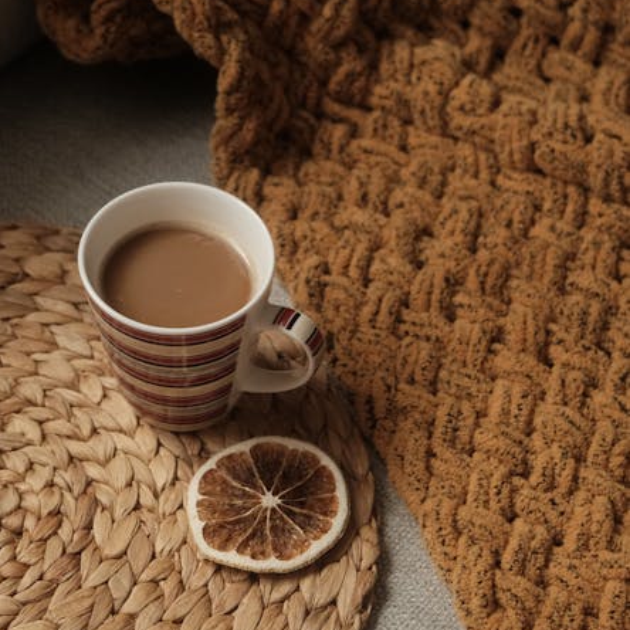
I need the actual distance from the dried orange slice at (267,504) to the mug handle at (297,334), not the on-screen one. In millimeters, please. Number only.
74
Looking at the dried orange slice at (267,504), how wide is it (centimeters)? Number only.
6.9
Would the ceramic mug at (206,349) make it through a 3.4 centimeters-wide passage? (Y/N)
N
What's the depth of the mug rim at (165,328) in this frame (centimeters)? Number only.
73.2
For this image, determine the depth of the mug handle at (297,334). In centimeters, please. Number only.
75.8
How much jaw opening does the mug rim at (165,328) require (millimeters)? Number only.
82
